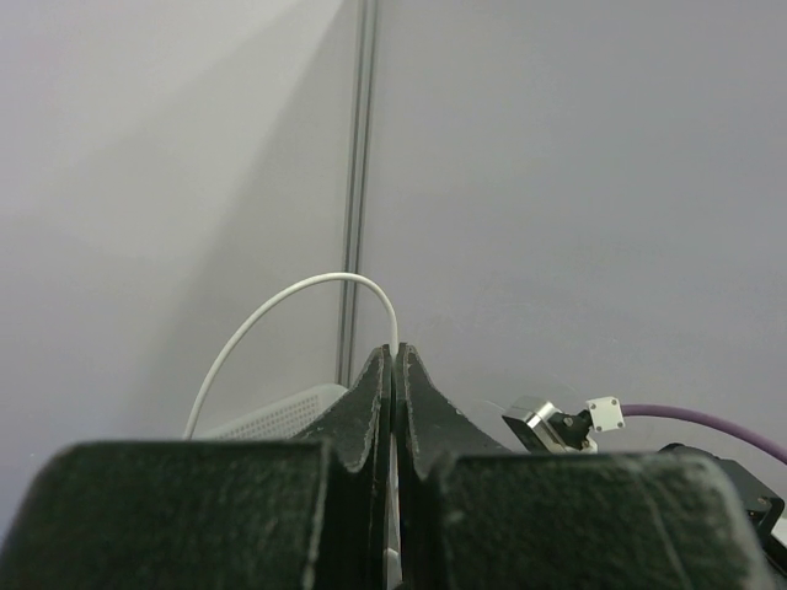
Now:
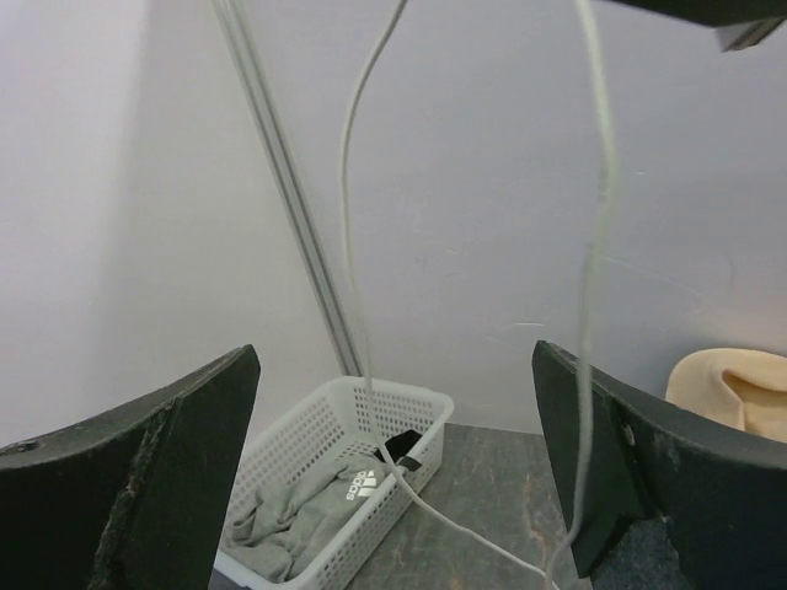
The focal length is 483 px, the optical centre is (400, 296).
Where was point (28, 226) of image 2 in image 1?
[170, 213]
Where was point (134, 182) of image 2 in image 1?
[248, 196]
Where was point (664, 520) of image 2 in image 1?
on the gripper
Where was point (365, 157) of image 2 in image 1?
[423, 233]
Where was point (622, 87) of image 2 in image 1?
[625, 280]
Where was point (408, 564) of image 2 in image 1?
hidden
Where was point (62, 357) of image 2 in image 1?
[154, 312]
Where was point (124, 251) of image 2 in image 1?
[222, 246]
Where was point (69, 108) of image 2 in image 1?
[227, 133]
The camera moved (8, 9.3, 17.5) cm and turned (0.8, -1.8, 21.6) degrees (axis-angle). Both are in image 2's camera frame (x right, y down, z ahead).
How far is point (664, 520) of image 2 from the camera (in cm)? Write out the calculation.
Same point in image 1: it moves with the camera, so can't triangulate
Estimated depth ≈ 7.4 cm
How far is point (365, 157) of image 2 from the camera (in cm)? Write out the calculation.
Same point in image 1: (423, 233)
Lens distortion: small
Corrected for the turn = (423, 233) rotated by (-0.8, 1.8, -21.6) degrees = (414, 233)
Parallax in y = 233 - 157 = 76 px
Pixels from centre = 233 - 296 = -63 px
Depth = (focal length · move down - pixels from centre · move ahead) / parallax = (483 · 9.3 - (-63) · 17.5) / 76 = (4491.9 - (-1102.5)) / 76 = 5594.4 / 76 = 73.6 cm
